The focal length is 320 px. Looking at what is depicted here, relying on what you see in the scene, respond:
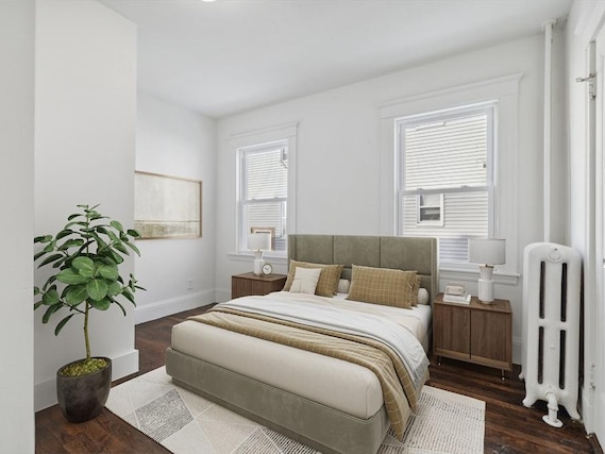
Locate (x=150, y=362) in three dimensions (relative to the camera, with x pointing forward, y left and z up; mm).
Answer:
(2853, 1394, -1234)

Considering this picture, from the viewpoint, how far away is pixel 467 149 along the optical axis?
3325 mm

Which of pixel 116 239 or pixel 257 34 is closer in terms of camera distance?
pixel 116 239

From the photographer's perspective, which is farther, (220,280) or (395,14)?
(220,280)

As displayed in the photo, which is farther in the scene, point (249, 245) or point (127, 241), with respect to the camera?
point (249, 245)

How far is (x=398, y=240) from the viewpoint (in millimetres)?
3418

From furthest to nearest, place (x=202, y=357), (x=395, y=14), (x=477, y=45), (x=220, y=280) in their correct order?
(x=220, y=280)
(x=477, y=45)
(x=395, y=14)
(x=202, y=357)

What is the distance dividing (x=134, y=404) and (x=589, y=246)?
3131mm

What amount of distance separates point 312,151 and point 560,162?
2.50 meters

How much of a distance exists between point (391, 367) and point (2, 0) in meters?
2.09

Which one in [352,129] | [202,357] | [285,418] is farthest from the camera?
[352,129]

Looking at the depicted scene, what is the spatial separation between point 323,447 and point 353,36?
3175 millimetres

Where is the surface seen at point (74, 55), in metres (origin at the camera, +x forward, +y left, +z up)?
(2.31, 1.71, 1.28)

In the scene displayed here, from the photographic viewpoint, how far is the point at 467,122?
333cm

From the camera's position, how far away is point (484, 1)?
8.20 feet

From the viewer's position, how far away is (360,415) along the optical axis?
5.36 ft

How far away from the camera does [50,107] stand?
7.15ft

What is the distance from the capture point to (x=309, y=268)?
3.60 m

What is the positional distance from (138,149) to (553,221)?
4.34 metres

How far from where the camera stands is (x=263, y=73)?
3.58 metres

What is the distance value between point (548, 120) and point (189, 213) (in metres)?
4.17

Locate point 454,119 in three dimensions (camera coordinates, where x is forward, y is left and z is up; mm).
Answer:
(3377, -1562, 1110)

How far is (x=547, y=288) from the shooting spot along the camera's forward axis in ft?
7.40
